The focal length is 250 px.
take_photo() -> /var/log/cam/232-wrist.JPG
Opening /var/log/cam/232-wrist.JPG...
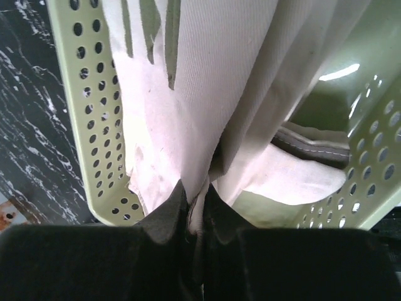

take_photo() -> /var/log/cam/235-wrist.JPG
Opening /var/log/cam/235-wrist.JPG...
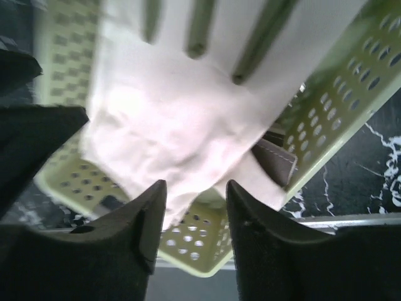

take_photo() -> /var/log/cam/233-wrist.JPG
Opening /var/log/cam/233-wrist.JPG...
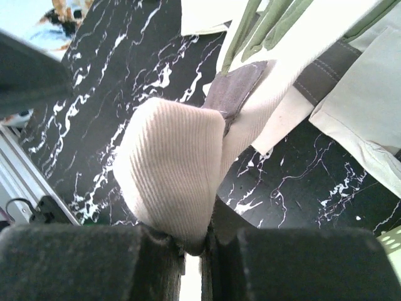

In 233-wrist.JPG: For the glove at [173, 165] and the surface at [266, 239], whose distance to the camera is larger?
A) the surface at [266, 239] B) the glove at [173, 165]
B
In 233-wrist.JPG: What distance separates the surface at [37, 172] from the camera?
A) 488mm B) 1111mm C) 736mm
A
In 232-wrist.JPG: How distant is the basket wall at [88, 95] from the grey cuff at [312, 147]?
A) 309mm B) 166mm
B
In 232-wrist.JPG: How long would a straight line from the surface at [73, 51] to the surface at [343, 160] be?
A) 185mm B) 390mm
A
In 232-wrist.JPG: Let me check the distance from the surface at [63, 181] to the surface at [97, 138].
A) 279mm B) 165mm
A
